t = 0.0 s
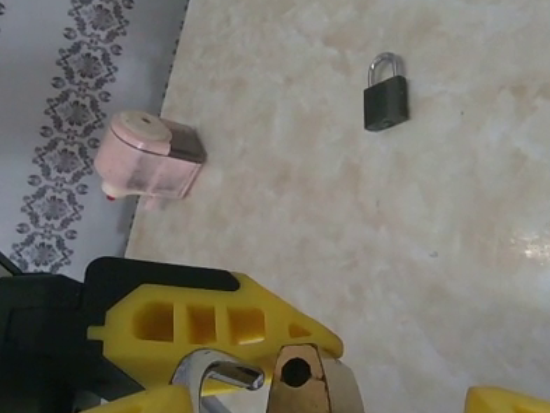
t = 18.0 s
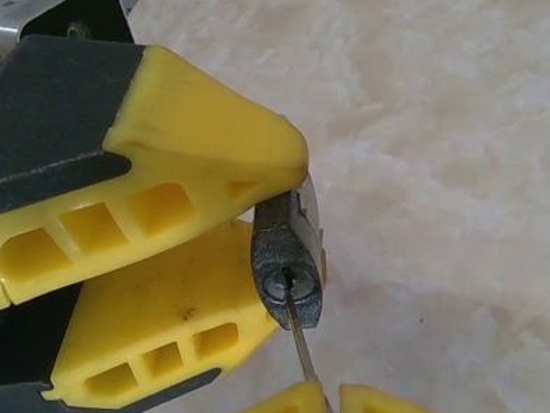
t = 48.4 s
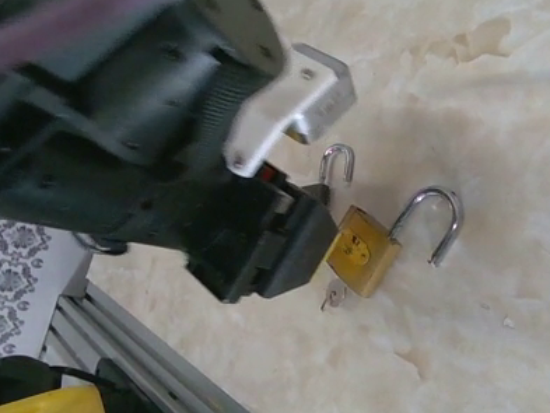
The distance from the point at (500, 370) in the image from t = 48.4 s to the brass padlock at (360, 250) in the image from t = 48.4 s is 107 mm.
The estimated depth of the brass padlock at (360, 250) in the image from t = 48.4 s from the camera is 331 mm.
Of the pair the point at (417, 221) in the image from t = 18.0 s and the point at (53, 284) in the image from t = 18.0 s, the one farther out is the point at (417, 221) in the image from t = 18.0 s.
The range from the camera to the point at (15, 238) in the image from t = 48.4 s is 754 mm.
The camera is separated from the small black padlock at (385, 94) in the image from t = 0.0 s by 352 mm.
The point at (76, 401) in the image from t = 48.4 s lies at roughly 87 mm from the camera.
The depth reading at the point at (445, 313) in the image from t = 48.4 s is 291 mm.
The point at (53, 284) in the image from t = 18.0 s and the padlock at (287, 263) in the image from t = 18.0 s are 42 mm apart.
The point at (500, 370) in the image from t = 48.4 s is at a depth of 258 mm.
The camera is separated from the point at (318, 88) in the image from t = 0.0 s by 428 mm.
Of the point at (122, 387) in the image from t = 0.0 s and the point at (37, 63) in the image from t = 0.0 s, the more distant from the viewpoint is the point at (37, 63) in the image from t = 0.0 s.
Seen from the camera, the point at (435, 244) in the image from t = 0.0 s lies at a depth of 313 mm.
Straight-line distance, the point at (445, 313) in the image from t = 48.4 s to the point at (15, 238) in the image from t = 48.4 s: 634 mm.
